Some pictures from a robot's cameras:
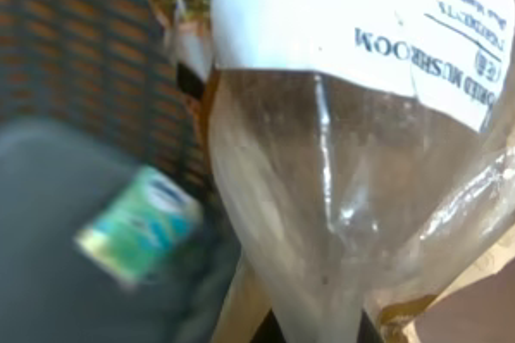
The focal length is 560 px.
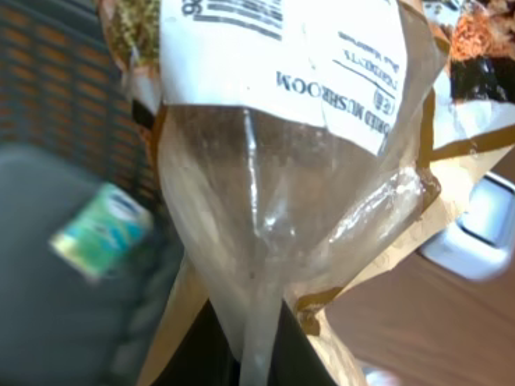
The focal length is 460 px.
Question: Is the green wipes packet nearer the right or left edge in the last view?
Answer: Left.

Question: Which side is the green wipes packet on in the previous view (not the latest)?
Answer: Left.

